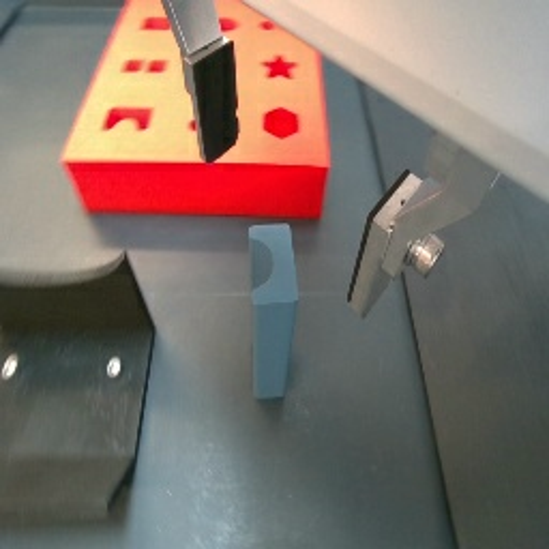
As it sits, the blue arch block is 10.0 centimetres tall.
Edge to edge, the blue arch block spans 2.1 centimetres.
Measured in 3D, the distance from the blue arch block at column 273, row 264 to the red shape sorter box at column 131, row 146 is 18.4 centimetres.
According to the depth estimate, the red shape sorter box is 28.9 centimetres from the camera.
